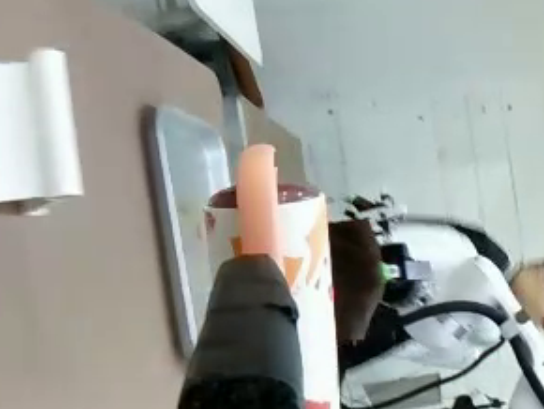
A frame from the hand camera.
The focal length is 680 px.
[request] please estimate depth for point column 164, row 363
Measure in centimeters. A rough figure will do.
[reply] 80 cm
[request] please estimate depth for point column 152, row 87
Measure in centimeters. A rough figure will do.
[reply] 91 cm
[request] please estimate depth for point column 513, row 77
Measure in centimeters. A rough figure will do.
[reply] 385 cm
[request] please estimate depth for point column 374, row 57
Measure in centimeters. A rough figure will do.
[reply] 404 cm
